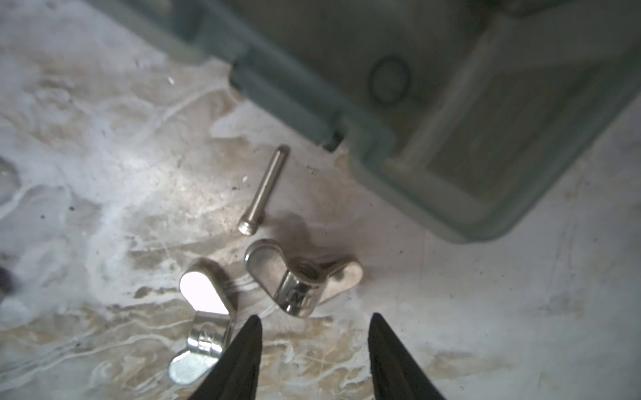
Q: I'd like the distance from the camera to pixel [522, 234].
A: Measured from the camera, pixel [522, 234] is 109 mm away.
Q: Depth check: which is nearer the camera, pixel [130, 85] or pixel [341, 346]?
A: Of pixel [130, 85] and pixel [341, 346], the camera is closer to pixel [130, 85].
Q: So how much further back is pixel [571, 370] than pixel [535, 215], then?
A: With pixel [535, 215] set to zero depth, pixel [571, 370] sits at 41 mm.
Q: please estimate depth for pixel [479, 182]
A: Measured from the camera, pixel [479, 182] is 61 mm away.
